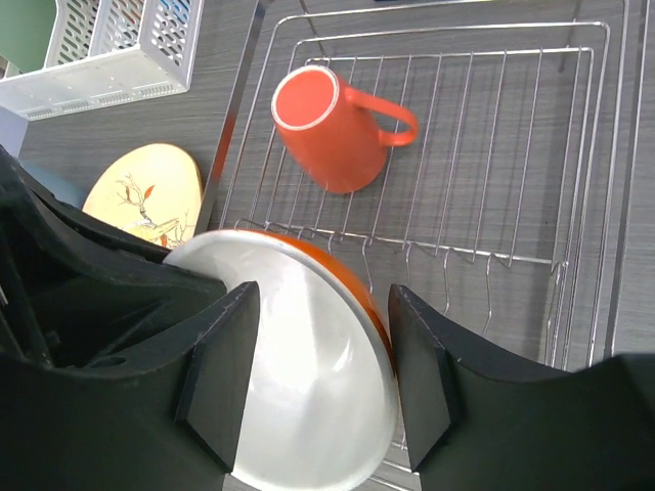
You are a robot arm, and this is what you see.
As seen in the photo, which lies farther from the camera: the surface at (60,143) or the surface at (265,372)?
It would be the surface at (60,143).
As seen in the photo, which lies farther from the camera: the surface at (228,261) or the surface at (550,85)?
It would be the surface at (550,85).
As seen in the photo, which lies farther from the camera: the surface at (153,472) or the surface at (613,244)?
It would be the surface at (613,244).
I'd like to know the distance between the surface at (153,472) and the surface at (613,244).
Approximately 36.9 centimetres.
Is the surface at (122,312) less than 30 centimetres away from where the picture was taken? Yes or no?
yes
